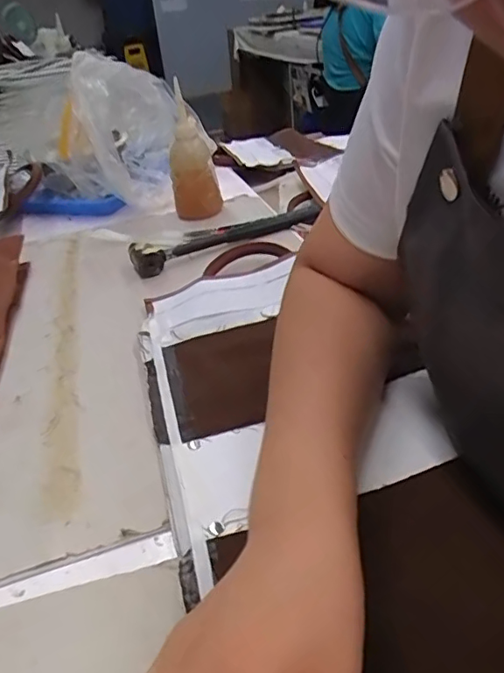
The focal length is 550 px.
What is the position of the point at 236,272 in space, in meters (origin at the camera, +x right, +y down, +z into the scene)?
(-0.016, -0.067, 0.580)

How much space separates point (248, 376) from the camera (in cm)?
43.4

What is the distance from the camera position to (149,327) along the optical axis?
0.52 meters

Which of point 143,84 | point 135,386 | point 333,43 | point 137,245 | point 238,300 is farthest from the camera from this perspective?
point 333,43

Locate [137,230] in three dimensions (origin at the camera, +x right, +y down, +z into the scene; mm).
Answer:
(-159, -147, 766)

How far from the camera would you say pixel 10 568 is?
323 mm

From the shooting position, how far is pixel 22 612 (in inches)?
11.78

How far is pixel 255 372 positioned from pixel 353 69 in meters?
1.83

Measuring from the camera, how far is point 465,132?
237mm

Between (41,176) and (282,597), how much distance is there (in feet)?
2.42

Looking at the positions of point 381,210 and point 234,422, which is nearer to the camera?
point 381,210

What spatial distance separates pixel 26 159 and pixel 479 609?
84.2cm

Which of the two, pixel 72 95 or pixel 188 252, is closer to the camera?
pixel 188 252

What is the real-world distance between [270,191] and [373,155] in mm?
582

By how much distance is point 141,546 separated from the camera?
0.33m

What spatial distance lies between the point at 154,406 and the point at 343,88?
1875mm

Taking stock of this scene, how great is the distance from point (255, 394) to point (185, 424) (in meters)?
0.06

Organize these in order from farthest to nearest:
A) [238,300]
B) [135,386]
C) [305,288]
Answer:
[238,300] > [135,386] > [305,288]

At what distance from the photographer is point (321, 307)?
1.190ft

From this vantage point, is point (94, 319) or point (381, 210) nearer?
point (381, 210)

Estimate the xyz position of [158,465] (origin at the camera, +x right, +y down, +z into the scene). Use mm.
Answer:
(-64, 88, 377)

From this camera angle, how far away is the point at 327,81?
1.98m

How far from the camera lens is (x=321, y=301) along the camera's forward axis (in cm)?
36.5
